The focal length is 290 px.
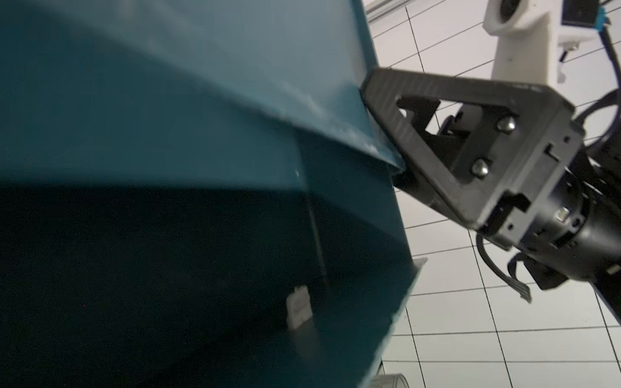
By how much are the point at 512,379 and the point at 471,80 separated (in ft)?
2.329

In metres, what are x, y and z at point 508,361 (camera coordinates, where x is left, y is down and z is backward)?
(-0.402, 0.321, -0.617)

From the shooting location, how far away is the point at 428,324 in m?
0.677

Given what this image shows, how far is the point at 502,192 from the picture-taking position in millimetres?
138

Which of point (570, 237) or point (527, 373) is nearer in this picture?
point (570, 237)

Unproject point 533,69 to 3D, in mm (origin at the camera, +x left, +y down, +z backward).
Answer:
(-118, -63, -158)

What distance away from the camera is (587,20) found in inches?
5.58

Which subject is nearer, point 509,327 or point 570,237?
point 570,237

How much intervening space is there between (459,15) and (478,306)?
0.590 meters

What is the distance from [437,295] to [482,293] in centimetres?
8.8

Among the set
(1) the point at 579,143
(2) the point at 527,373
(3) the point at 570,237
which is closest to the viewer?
(1) the point at 579,143

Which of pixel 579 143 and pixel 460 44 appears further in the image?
pixel 460 44

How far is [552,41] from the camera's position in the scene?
0.483 ft

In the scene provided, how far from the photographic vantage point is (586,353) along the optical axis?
1.854 ft

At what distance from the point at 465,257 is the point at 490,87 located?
0.587 m

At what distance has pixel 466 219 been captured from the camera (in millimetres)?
141

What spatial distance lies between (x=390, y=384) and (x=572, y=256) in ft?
0.832

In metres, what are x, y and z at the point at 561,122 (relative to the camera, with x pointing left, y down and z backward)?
(-0.111, -0.030, -0.133)

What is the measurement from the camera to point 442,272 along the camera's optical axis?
0.659m

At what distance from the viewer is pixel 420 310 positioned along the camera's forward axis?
2.241 feet

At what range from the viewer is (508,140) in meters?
0.137

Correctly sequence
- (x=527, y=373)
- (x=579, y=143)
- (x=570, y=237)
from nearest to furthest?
(x=579, y=143), (x=570, y=237), (x=527, y=373)

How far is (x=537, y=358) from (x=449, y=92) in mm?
690
